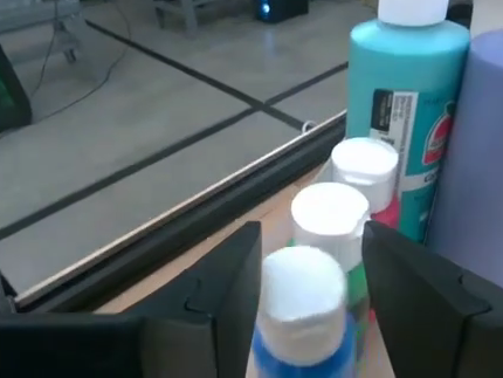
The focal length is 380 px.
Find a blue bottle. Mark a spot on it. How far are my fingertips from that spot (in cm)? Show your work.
Where the fingertips would meet: pixel (319, 237), depth ≈ 11.0 cm
Blue bottle: pixel (407, 46), depth ≈ 14.6 cm
Forward = object depth - fingertip depth = 14.6 - 11.0 = 3.6 cm
Right of the fingertips ≈ 3.8 cm
Down from the fingertips ≈ -6.7 cm
Straight-line distance = √(forward² + right² + down²) = √(3.6² + 3.8² + (-6.7)²) = 8.5 cm
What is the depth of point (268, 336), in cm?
10.4
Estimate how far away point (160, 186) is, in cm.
168.9
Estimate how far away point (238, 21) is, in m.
3.58
